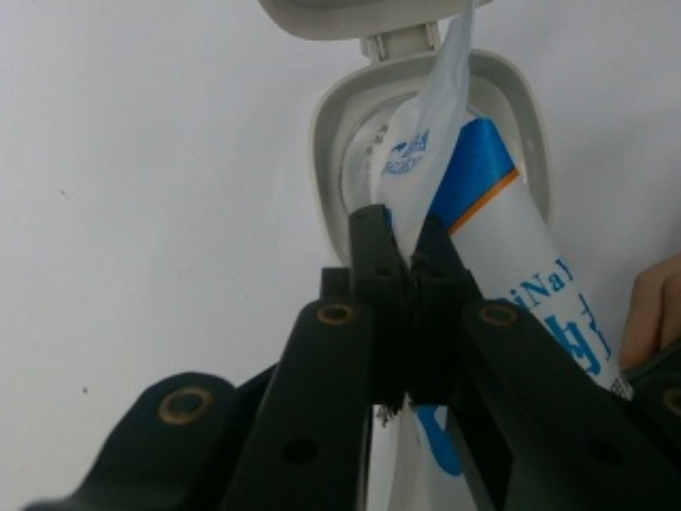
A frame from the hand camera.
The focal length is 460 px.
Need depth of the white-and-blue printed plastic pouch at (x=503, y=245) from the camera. approximately 11.2 centimeters
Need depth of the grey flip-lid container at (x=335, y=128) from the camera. approximately 15.8 centimeters
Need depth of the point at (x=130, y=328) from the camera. approximately 26.6 centimeters
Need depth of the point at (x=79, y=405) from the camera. approximately 27.2 centimeters
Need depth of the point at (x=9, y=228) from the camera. approximately 26.7 centimeters
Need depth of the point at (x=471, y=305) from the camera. approximately 8.0 centimeters
